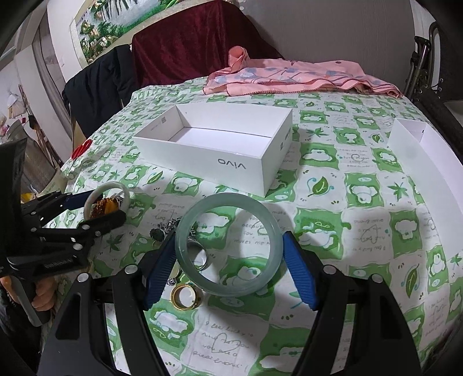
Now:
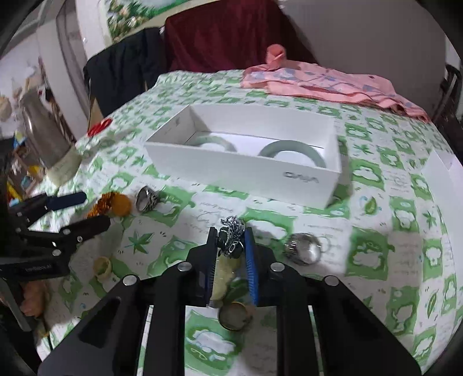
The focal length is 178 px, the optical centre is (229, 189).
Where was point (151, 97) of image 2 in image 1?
[125, 115]
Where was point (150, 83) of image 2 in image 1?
[125, 101]
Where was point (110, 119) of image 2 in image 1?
[90, 140]
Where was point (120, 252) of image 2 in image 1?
[100, 253]
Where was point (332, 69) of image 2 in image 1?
[297, 61]
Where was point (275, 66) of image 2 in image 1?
[238, 67]
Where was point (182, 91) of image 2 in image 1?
[152, 106]
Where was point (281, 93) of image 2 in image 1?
[239, 93]
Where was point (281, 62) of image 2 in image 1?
[244, 63]
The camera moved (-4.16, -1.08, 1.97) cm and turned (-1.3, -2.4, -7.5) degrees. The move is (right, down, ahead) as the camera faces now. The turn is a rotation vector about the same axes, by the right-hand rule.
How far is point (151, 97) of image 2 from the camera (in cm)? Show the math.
Same point in image 1: (125, 115)
Lens distortion: too large to triangulate
Depth ≈ 45.0 cm
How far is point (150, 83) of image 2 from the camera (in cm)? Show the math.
Same point in image 1: (125, 101)
Lens distortion: too large to triangulate
Depth ≈ 68.9 cm
